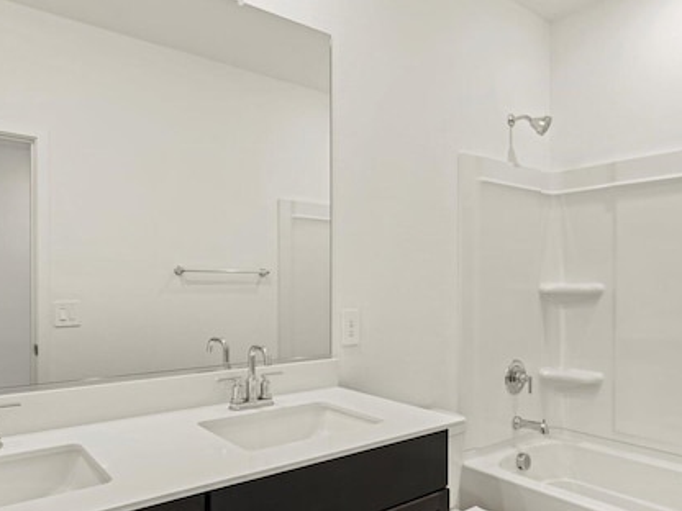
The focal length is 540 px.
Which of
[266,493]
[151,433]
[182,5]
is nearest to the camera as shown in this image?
[266,493]

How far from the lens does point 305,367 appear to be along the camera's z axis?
5.98 ft

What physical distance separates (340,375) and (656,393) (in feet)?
5.09

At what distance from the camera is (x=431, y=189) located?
2310mm

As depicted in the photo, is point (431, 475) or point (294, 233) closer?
point (431, 475)

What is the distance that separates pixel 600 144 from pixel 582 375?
114cm

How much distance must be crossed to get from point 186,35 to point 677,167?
7.04 ft

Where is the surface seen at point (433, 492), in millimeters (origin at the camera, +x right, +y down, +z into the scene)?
(248, 644, 1451)

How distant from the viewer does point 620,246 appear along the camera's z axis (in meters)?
2.69

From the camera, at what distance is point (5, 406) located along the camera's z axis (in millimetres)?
1208

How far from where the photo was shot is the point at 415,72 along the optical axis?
89.2 inches

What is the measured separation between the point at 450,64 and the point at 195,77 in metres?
1.21

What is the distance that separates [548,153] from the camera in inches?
117

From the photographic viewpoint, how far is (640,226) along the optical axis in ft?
8.63

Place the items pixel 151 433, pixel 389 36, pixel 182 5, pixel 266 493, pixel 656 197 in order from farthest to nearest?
pixel 656 197
pixel 389 36
pixel 182 5
pixel 151 433
pixel 266 493

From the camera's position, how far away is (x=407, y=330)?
7.12 feet

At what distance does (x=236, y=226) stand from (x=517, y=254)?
59.6 inches

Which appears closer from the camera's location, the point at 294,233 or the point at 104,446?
the point at 104,446

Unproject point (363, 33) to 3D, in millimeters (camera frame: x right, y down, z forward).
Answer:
(74, -827, 2089)

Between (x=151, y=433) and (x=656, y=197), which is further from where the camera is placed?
(x=656, y=197)

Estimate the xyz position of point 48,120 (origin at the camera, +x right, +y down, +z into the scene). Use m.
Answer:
(-0.77, -0.35, 1.37)

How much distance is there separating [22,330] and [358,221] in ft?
3.86

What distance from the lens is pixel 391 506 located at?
1330 mm
